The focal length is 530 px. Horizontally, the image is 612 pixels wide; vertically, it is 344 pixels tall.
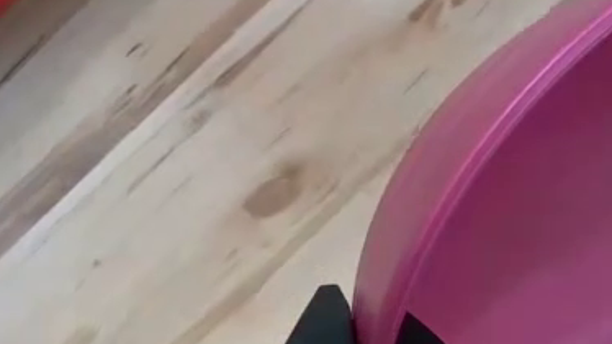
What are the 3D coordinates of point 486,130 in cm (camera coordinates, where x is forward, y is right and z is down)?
(6.8, 2.3, -0.5)

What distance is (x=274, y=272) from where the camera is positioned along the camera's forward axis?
269 mm

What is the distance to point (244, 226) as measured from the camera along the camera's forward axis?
0.255 metres

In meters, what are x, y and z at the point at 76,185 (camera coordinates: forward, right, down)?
(0.227, -0.097, 0.006)

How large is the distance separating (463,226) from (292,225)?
154 mm

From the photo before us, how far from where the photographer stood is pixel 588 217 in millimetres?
129

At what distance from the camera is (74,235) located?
234mm

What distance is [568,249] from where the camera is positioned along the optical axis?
5.14 inches

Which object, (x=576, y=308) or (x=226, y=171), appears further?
(x=226, y=171)

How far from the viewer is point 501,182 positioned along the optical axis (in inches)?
4.54

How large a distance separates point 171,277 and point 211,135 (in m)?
0.074

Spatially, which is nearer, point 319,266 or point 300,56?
point 300,56

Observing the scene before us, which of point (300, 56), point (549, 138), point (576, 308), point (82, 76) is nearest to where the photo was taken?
point (549, 138)

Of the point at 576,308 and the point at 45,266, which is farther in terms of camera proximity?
the point at 45,266

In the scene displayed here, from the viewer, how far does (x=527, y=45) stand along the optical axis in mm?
85

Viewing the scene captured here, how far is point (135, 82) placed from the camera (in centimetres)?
21.9

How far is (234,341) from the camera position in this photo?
0.913 ft

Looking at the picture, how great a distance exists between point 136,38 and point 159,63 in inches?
0.48

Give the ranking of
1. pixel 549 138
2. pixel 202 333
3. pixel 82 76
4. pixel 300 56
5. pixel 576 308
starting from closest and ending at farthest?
1. pixel 549 138
2. pixel 576 308
3. pixel 82 76
4. pixel 300 56
5. pixel 202 333

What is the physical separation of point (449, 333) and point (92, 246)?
0.175 meters

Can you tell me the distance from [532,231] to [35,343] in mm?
230

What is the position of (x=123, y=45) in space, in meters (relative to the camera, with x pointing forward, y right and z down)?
(0.213, -0.071, -0.049)

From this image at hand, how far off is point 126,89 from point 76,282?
93 millimetres
